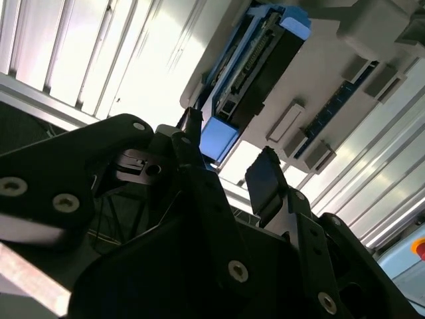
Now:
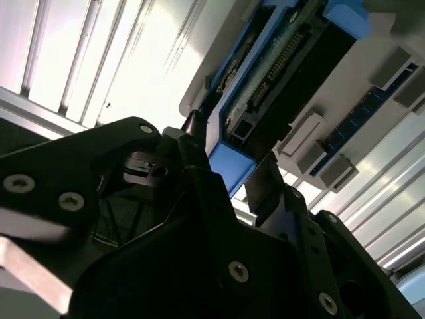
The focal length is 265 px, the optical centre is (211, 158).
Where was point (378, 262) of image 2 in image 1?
[362, 241]
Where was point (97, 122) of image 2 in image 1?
[108, 115]
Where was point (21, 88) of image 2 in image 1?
[43, 86]
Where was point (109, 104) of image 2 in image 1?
[119, 99]
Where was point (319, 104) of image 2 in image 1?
[301, 96]
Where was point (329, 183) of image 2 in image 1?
[311, 166]
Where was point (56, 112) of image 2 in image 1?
[73, 107]
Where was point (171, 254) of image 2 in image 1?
on the gripper
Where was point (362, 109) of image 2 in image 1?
[336, 100]
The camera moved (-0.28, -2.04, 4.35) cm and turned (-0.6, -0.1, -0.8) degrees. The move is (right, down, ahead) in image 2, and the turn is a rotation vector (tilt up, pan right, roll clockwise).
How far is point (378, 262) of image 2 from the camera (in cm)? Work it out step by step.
In image 1: (362, 241)
Lens distortion: small
With the camera's turn undone = (362, 241) rotated by (0.6, 0.1, 0.8) degrees = (361, 240)
Disparity in y = 240 − 262 = -22 px
Pixels from centre = 240 − 158 = 82 px
Depth = (focal length × move down − pixels from centre × move ahead) / disparity = (265 × (-2.04) − 82 × 4.35) / (-22) = (-540.6 − 356.7) / (-22) = -897.3 / (-22) = 40.8 cm
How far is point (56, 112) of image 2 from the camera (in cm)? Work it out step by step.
In image 1: (73, 107)
Lens distortion: small
With the camera's turn undone = (73, 107) rotated by (0.6, 0.1, 0.8) degrees = (74, 102)
Disparity in x = 74 − 56 = 18 px
Pixels from centre = 74 − 211 = -137 px
Depth = (focal length × move right − pixels from centre × move ahead) / disparity = (265 × (-0.28) − (-137) × 4.35) / 18 = (-74.2 − (-595.95)) / 18 = 521.75 / 18 = 29.0 cm
